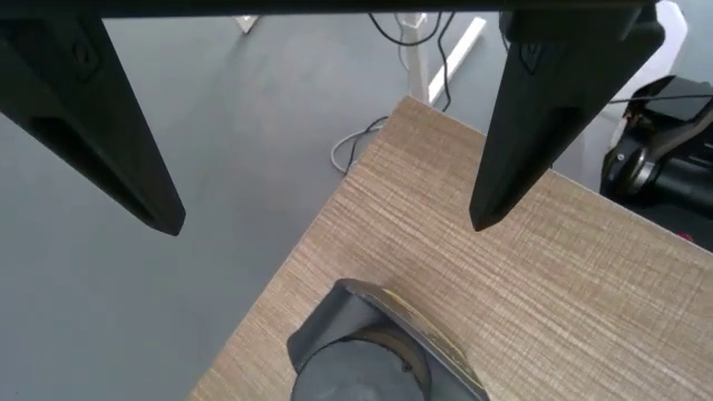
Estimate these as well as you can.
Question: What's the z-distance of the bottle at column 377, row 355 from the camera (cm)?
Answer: 8.7

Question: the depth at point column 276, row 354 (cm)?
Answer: 21.5

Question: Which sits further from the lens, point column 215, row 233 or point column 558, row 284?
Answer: point column 215, row 233

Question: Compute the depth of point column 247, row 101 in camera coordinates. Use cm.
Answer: 116.7

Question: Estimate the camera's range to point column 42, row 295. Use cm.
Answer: 109.7

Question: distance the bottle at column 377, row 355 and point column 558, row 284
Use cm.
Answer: 15.0

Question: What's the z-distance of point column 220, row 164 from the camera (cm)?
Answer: 112.0

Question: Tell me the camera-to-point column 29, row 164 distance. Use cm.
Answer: 125.6

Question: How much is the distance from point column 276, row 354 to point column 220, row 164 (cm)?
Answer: 100.0

